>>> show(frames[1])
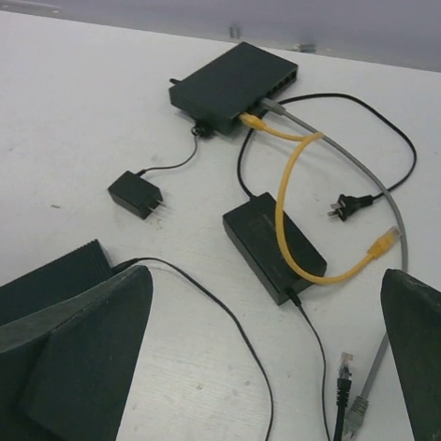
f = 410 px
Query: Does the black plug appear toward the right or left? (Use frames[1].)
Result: left
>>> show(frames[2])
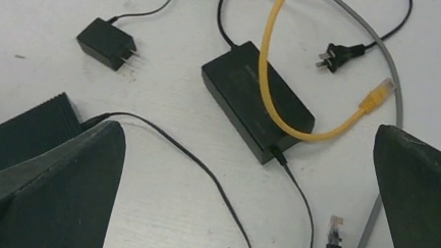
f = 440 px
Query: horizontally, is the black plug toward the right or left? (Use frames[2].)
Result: left
